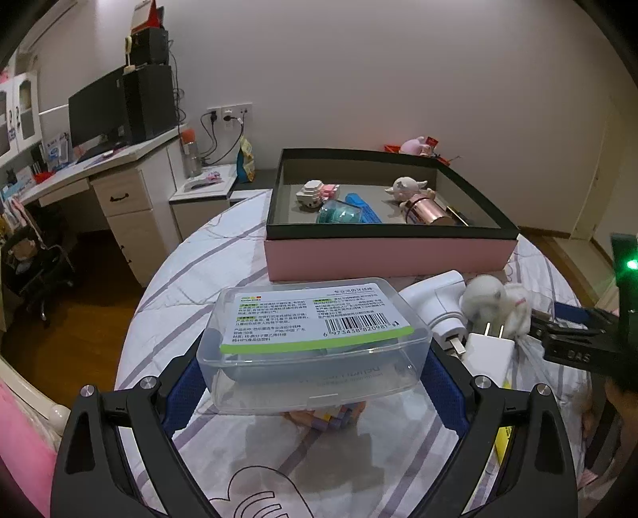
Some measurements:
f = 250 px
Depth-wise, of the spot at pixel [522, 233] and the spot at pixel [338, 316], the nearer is the spot at pixel [338, 316].
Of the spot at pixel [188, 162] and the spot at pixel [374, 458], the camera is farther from the spot at pixel [188, 162].
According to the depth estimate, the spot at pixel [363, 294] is 11 cm from the camera.
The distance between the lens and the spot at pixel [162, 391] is 6 cm.
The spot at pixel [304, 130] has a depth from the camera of 119 cm.
